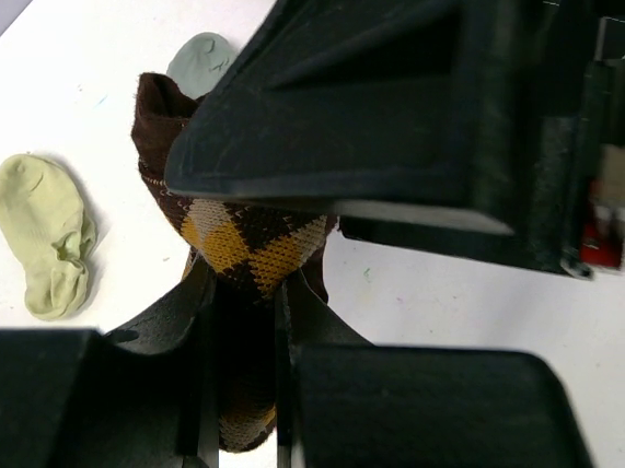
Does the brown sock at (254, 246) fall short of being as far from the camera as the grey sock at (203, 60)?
yes
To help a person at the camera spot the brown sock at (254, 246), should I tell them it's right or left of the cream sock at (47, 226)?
right
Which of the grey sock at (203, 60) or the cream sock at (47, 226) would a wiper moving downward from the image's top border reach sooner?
the grey sock
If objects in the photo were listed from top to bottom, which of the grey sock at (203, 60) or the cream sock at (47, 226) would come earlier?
the grey sock
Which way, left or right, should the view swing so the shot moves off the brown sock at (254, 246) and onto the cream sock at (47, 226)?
left
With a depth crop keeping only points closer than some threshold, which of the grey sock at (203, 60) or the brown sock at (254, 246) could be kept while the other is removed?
the brown sock
